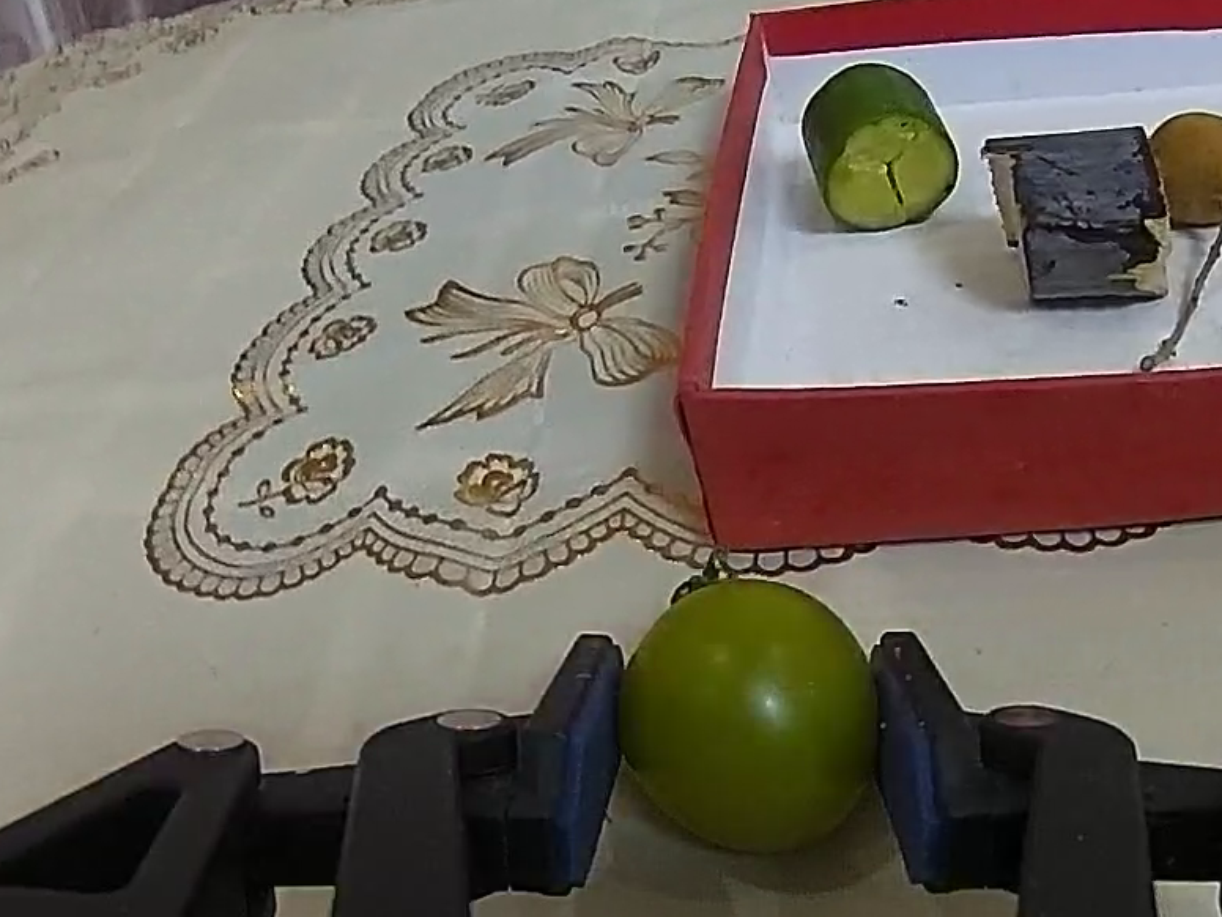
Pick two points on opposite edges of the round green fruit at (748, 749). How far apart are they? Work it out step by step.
Real span ≈ 3.4 cm
Endpoints: (748, 579), (748, 854)
Span in pixels = 854 - 579 = 275 px
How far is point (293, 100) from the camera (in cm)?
44.8
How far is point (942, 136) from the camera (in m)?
0.267
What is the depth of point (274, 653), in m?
0.195
